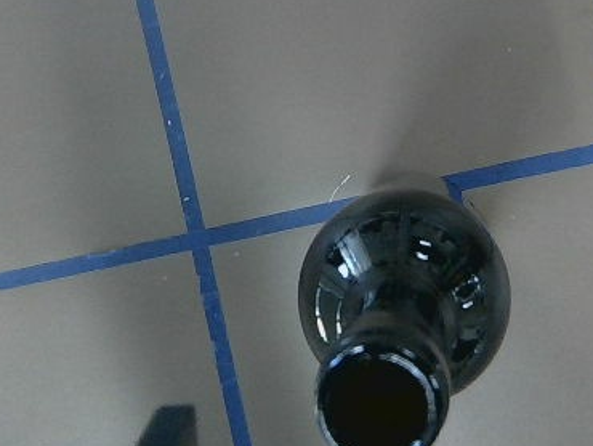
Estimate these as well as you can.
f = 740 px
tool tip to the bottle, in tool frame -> right by 0.8 centimeters / up by 1.0 centimeters / forward by 6.3 centimeters
